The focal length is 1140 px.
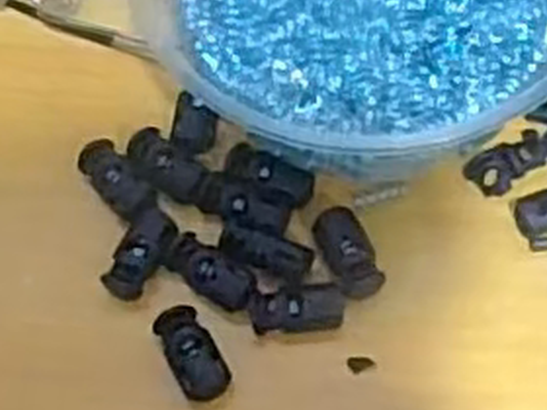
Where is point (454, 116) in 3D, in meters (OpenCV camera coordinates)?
(0.050, -0.024, 0.312)

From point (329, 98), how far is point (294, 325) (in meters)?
0.07

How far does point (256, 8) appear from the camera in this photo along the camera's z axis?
0.34m

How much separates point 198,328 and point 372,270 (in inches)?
2.12

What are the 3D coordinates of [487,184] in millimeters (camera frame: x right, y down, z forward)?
(66, -6, 349)

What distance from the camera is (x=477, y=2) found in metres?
0.34

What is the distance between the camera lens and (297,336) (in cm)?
33.2

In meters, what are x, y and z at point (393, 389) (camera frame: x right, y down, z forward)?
(0.034, 0.052, 0.321)

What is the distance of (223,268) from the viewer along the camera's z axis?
1.093 ft

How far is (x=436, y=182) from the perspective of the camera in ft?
1.15

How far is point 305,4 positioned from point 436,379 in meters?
0.12

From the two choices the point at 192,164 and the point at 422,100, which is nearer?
the point at 422,100

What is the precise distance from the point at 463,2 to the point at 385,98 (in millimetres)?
46

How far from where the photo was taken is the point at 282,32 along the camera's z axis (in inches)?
13.27

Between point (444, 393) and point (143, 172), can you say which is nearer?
point (444, 393)

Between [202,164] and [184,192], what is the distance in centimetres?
1.0

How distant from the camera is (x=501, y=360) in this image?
0.32 meters

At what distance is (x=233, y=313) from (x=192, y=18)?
0.09 metres

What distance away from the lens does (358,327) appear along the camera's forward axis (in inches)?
13.01

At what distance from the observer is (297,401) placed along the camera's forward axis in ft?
1.06

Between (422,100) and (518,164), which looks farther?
(518,164)
